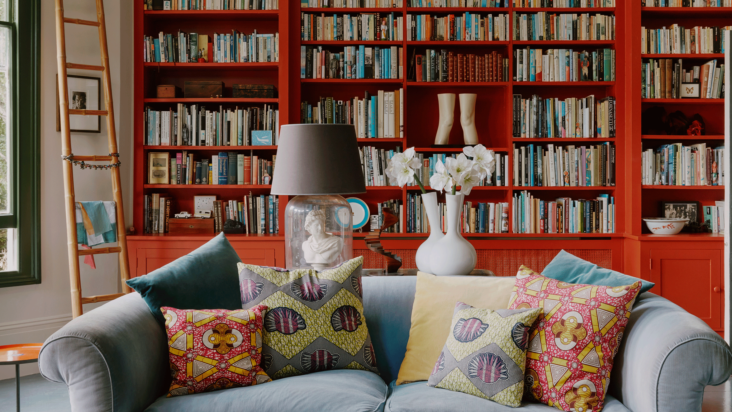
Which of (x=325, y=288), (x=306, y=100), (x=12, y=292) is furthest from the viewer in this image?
(x=306, y=100)

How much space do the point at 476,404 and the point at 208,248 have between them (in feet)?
4.05

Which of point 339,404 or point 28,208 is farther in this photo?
point 28,208

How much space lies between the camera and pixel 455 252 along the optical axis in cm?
256

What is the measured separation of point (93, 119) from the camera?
4.30 m

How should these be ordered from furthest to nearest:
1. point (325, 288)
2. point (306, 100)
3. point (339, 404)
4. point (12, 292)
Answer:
point (306, 100) → point (12, 292) → point (325, 288) → point (339, 404)

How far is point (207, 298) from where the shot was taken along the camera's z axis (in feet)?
7.66

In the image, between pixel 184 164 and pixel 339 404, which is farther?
pixel 184 164

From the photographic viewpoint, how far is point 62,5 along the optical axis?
4.00 meters

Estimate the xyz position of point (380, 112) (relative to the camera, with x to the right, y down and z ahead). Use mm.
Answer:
(105, -676, 4540)

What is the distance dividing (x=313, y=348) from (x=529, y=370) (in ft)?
2.45

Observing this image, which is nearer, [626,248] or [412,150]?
[412,150]

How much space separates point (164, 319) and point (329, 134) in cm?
97

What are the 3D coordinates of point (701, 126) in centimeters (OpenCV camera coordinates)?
(242, -57, 442)

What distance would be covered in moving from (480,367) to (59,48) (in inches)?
133

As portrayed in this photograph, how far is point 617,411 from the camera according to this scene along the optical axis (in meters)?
1.90

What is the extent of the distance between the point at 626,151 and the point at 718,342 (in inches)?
113

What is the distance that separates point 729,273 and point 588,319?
222 centimetres

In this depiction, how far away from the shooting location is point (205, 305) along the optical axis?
7.58 ft

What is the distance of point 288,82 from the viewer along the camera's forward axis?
14.7 ft

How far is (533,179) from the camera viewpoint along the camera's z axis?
4484 mm

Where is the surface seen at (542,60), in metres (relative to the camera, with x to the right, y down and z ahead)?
(1.27, -1.05, 4.45)

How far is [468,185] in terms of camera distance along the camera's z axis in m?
2.56
